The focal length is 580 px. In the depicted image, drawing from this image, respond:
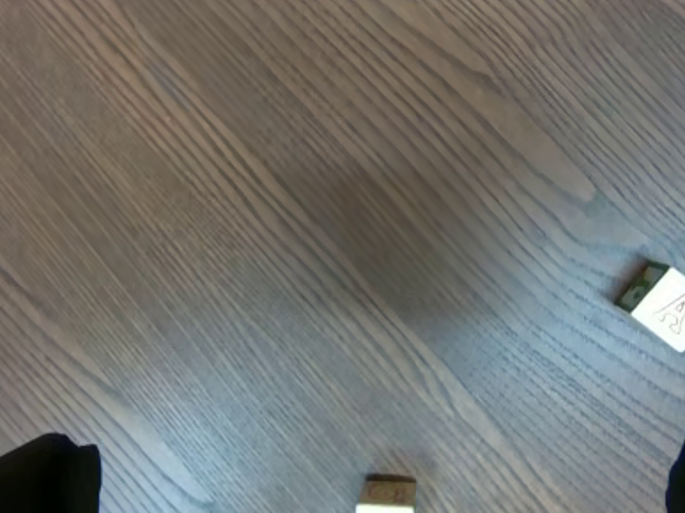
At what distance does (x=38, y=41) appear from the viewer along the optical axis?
35.0 cm

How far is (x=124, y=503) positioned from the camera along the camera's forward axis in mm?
361

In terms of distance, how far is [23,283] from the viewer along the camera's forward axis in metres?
0.363

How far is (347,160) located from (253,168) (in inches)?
2.14

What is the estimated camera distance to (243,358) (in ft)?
1.116

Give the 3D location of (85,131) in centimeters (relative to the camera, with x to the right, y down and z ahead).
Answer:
(-15.3, -7.4, 34.8)

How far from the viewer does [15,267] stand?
363 millimetres

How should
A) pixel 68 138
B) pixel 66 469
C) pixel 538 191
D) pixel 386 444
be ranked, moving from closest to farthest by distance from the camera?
pixel 66 469 → pixel 538 191 → pixel 386 444 → pixel 68 138

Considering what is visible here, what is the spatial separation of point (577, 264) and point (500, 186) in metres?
0.059

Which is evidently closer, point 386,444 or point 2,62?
point 386,444

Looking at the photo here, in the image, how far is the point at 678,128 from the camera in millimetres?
290

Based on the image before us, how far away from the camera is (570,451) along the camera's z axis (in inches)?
12.20

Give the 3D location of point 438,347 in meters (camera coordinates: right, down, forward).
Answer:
(0.053, 0.051, 0.319)

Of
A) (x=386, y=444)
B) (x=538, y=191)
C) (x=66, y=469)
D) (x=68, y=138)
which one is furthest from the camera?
(x=68, y=138)

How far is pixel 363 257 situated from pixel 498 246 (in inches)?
2.91

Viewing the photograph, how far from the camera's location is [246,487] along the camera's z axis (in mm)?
345

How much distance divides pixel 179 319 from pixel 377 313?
4.69 inches

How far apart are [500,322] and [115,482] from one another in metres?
0.257

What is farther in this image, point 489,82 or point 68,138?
point 68,138

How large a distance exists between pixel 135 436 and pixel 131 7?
0.256m

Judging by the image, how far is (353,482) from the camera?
0.333 meters

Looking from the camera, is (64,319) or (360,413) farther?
(64,319)

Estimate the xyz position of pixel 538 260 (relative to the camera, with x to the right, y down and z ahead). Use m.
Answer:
(0.106, 0.003, 0.307)
